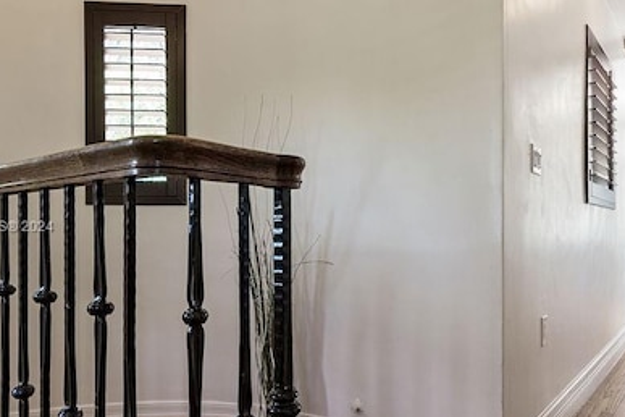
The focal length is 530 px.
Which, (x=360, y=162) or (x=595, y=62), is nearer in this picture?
(x=360, y=162)

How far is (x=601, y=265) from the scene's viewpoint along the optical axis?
320cm

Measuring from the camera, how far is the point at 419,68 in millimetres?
2095

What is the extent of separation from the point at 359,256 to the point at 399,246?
8.4 inches

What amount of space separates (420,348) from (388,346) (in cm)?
16

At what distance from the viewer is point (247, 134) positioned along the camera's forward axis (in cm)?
265

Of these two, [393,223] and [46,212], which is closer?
[46,212]

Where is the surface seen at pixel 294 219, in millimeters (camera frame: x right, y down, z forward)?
(-76, 52, 2518)

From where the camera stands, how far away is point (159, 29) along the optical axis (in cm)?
279

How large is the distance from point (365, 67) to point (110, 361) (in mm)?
1894

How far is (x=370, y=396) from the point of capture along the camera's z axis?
2225 millimetres

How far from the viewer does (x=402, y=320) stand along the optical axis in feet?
6.97

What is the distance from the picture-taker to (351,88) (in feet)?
7.63

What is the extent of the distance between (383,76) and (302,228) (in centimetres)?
78

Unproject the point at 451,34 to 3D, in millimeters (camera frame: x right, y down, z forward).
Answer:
(533, -658, 1989)

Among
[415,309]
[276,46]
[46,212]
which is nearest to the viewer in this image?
[46,212]

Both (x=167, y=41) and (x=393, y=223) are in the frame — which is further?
(x=167, y=41)

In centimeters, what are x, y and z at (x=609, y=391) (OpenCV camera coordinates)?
(172, 106, 286)

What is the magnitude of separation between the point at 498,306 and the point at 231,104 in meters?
1.63

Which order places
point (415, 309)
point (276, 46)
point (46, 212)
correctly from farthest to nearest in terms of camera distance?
point (276, 46), point (415, 309), point (46, 212)

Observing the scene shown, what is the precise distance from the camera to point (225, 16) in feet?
8.95

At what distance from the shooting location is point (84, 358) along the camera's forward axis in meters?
2.71

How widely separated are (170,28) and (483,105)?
1691mm
